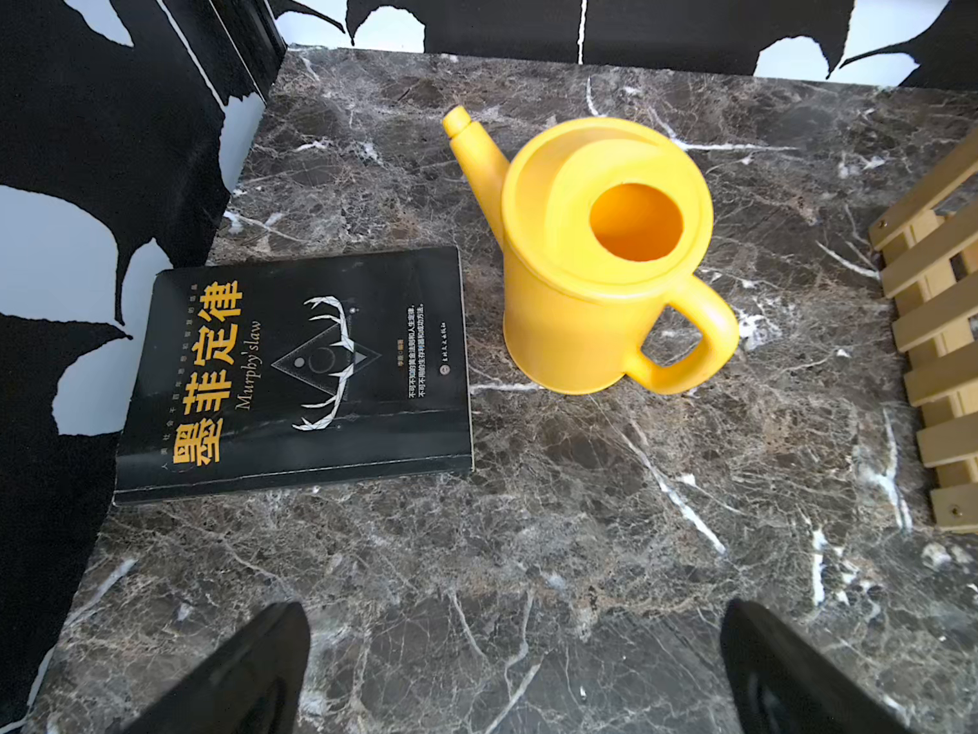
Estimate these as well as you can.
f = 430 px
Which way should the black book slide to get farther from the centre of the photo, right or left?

left

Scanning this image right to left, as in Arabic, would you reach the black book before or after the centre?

after

